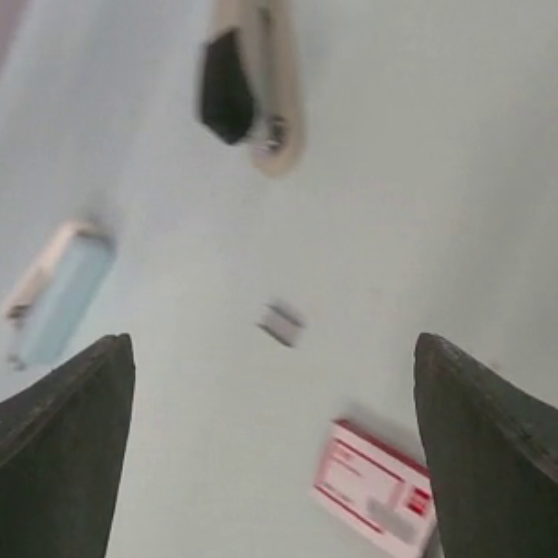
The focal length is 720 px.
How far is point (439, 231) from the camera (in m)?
0.353
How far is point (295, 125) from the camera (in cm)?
43.0
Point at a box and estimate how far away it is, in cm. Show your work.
Position in the image: (368, 483)
Opposite edges: (355, 528), (401, 453)
Size in pixels = √((401 - 355)² + (528 - 453)²) = 88 px
Real size ≈ 4.1 cm
Distance from the camera = focal length · real size / size in pixels = 720 · 4.1 / 88 = 33.5 cm
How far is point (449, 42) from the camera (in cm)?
38.0
